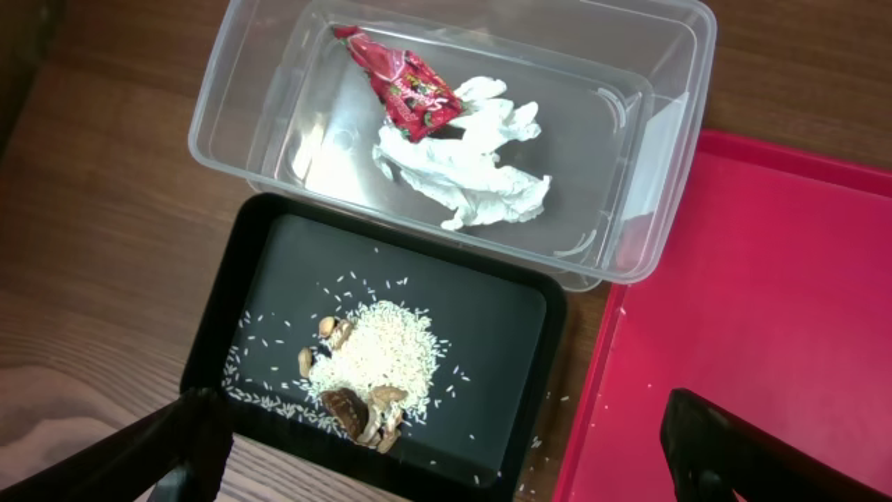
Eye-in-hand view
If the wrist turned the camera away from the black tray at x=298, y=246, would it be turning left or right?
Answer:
right
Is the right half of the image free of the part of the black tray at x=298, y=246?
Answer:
yes
